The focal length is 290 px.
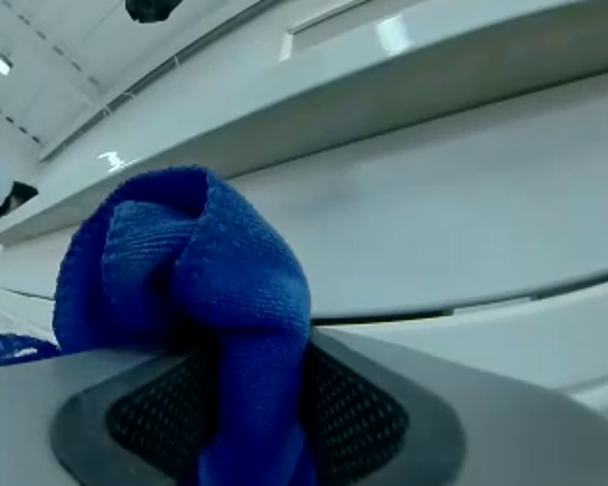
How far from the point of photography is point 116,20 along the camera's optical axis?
1.606m

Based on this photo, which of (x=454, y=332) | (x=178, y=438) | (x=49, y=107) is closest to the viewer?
(x=178, y=438)

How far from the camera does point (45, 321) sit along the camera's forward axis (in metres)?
0.231

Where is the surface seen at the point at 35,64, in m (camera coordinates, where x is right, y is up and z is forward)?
(-2.663, 1.666, 1.801)

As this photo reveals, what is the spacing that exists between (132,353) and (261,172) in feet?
0.442

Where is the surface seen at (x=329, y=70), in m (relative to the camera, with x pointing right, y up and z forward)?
(0.014, 0.084, 0.127)

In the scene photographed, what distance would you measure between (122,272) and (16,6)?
3345mm

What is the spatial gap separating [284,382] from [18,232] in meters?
0.519

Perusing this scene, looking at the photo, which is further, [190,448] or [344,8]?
[344,8]

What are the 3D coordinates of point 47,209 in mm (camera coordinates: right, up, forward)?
(-297, 26, 262)

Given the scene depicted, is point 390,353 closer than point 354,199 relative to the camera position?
Yes

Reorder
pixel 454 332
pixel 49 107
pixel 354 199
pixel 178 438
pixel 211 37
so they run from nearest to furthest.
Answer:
1. pixel 178 438
2. pixel 454 332
3. pixel 354 199
4. pixel 211 37
5. pixel 49 107

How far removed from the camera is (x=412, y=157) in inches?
5.49

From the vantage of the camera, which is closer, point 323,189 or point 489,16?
point 489,16

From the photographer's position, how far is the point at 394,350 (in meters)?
0.087

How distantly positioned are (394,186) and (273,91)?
81 mm

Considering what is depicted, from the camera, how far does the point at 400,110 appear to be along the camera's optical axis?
5.44 inches

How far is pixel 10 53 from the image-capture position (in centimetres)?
162.0

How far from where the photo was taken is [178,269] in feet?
0.249

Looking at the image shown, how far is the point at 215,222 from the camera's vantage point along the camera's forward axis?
0.260ft

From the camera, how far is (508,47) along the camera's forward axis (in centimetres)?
10.1

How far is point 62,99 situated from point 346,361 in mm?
3668
